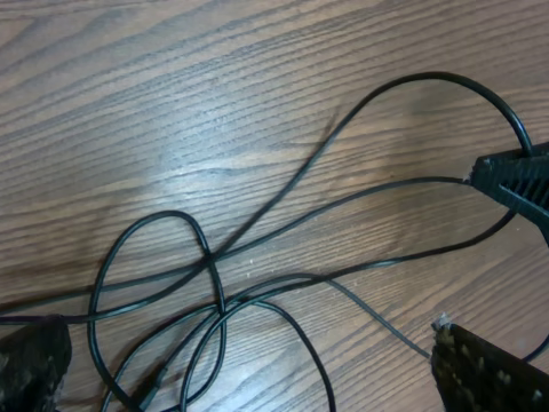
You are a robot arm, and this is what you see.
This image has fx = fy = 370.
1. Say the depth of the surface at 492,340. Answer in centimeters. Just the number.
38.8
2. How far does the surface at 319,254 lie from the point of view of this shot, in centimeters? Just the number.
31.9
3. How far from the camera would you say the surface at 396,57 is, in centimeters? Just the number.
34.0
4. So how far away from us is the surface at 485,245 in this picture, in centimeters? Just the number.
38.0
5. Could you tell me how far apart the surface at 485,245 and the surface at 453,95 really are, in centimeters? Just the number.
15.2
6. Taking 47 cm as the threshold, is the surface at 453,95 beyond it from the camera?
Nope.
